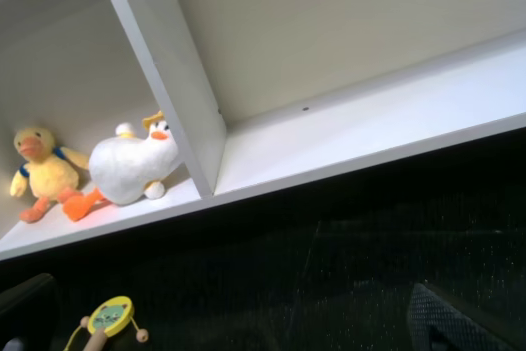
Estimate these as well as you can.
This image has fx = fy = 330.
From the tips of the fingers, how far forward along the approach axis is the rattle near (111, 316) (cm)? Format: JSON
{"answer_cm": 15.9}
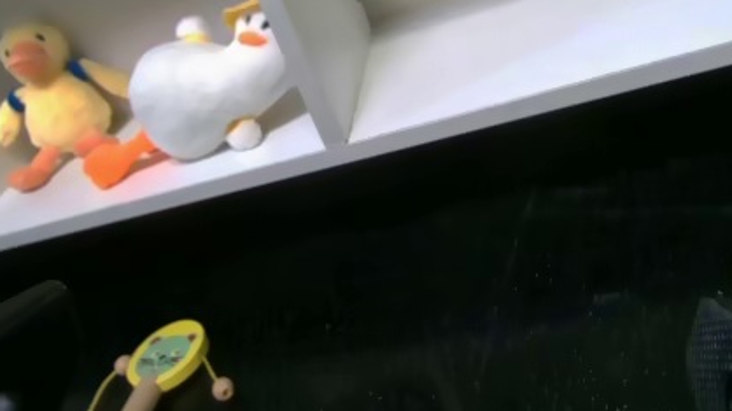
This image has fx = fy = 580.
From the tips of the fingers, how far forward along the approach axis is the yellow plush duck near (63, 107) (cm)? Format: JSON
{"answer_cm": 32.1}
